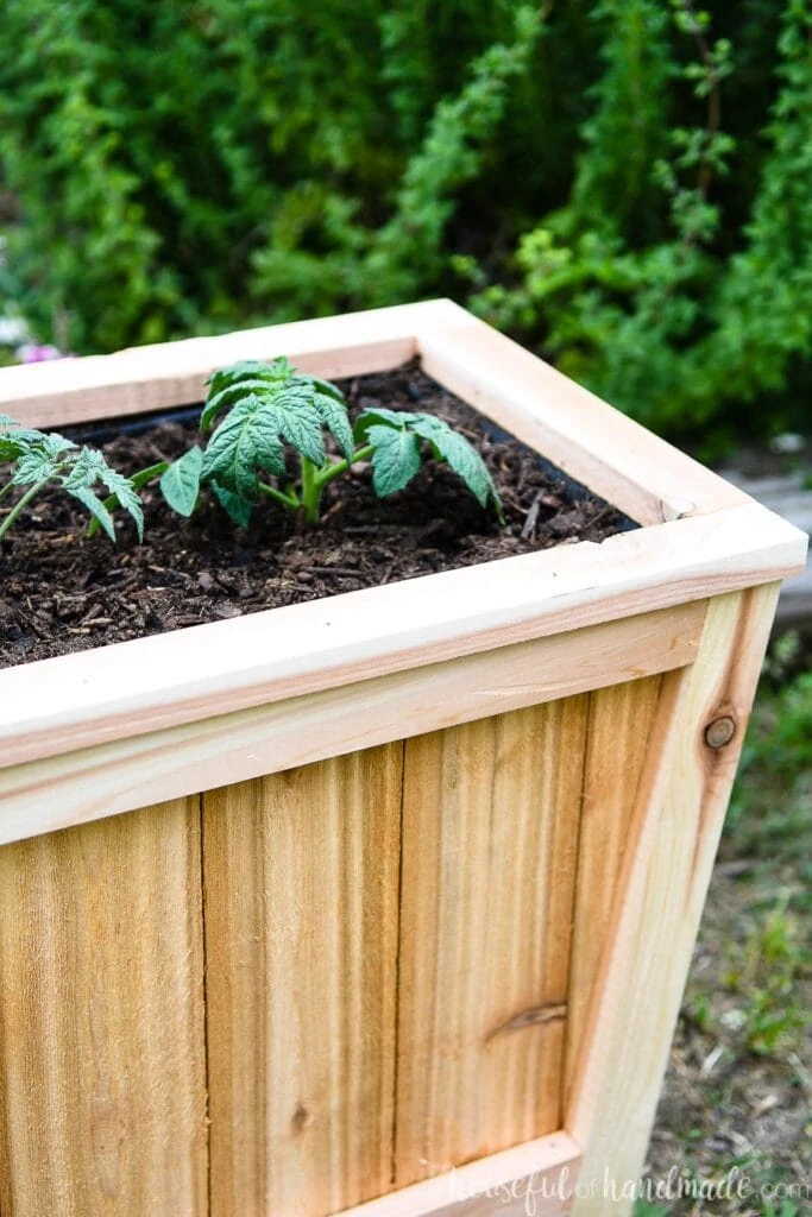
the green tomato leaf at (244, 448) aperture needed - 5cm
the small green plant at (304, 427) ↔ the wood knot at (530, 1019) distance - 48cm
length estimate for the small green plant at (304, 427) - 26cm
